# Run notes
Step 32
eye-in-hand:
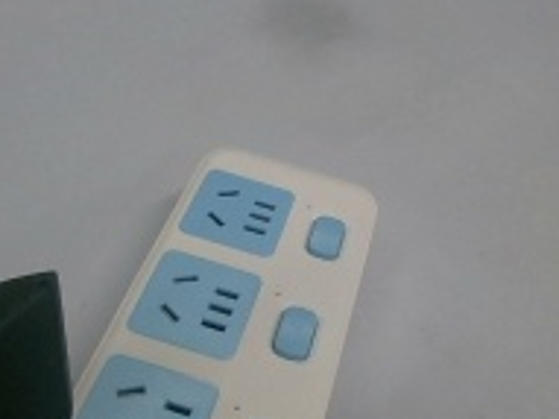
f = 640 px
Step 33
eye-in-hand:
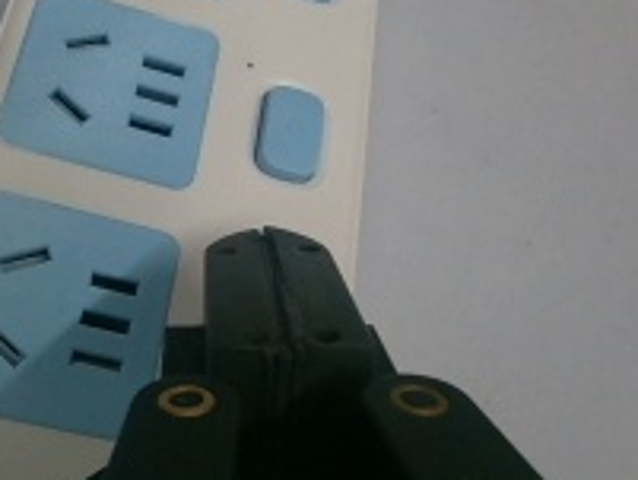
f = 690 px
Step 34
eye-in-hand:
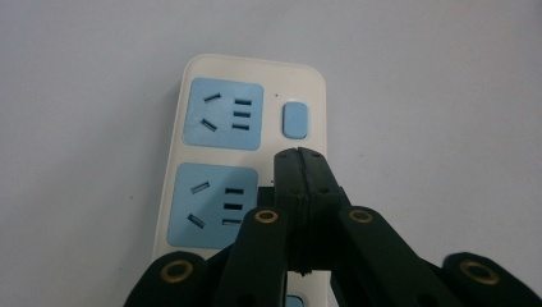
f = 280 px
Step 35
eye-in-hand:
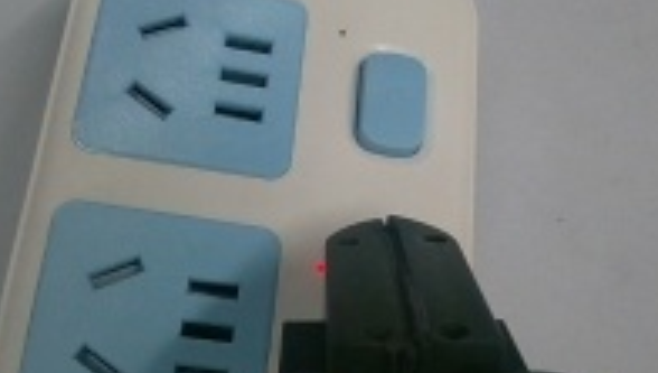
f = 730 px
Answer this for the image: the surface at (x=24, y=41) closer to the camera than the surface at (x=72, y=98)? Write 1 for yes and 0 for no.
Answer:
0
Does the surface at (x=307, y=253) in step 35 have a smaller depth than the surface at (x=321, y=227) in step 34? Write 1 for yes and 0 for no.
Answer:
0
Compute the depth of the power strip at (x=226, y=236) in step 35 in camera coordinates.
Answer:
11.1 cm
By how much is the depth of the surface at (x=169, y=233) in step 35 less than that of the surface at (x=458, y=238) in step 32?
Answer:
16.7 cm
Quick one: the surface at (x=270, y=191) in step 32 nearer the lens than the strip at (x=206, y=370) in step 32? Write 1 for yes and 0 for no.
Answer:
0
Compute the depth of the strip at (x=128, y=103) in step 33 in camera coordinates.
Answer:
11.8 cm
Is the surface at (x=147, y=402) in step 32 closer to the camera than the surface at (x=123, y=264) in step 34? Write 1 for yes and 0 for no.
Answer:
0
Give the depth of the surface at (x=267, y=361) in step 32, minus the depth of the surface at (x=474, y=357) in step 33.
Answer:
3.2 cm
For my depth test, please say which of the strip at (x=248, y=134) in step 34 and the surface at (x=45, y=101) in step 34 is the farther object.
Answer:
The surface at (x=45, y=101) in step 34
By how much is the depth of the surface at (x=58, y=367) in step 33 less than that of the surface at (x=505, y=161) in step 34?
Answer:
7.4 cm
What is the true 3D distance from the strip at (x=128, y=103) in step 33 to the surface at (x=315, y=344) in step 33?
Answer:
6.3 cm
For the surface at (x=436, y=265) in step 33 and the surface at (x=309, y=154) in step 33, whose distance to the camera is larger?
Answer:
The surface at (x=436, y=265) in step 33
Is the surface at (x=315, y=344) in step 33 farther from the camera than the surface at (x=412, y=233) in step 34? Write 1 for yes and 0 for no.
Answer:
0
